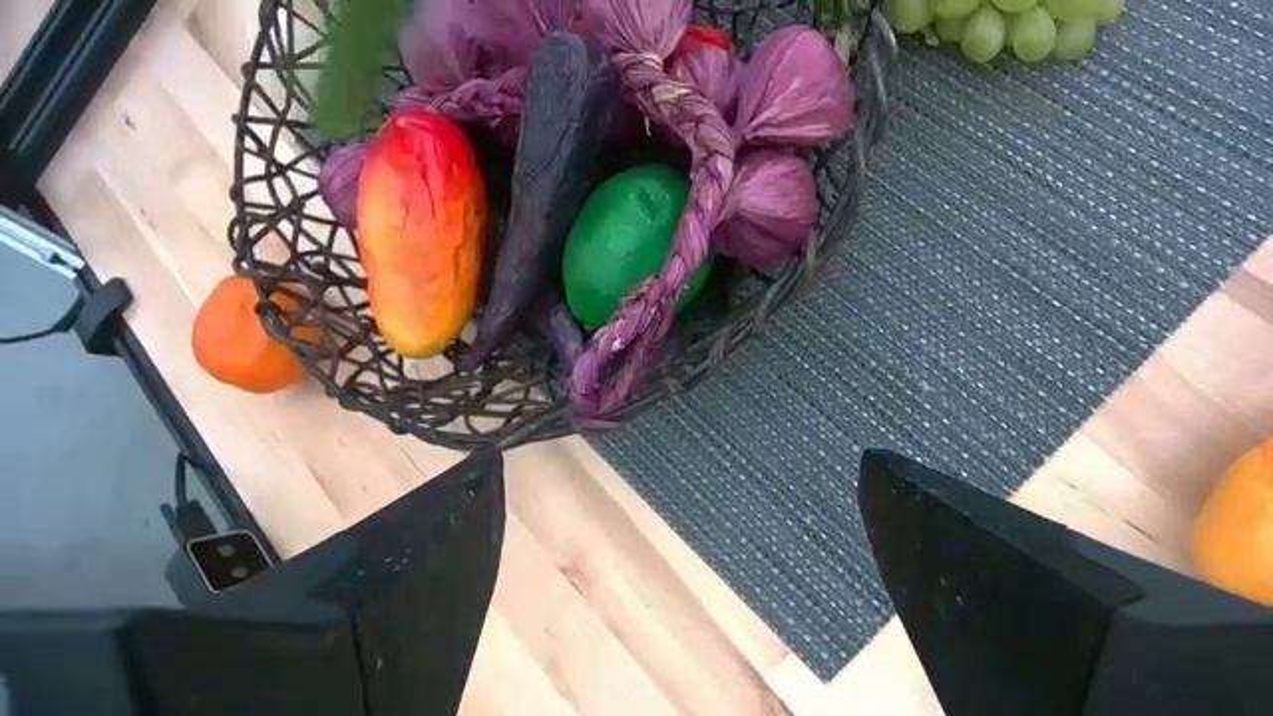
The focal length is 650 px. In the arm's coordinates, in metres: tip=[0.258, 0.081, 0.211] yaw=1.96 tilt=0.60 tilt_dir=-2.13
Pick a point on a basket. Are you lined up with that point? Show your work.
Basket: pixel (319, 358)
Where the gripper would land if it went straight down: (821, 452)
Error right in the image ~ -0.208 m
Error up in the image ~ 0.041 m
Image right, in the arm's axes = (cos(yaw), sin(yaw)) = (cos(1.96), sin(1.96)) = (-0.379, 0.925)
Image up, in the arm's axes = (-sin(yaw), cos(yaw)) = (-0.925, -0.379)
Move = error right * image right + error up * image up = -0.208 * (-0.379, 0.925) + 0.041 * (-0.925, -0.379) = (0.041, -0.208) m
New position = tip + move = (0.258, 0.081) + (0.041, -0.208) = (0.299, -0.127) m
Distance to move = sqrt(0.041**2 + (-0.208)**2) = 0.212 m
Lined up (within 0.02 m)? 0.212 >= 0.02, so no
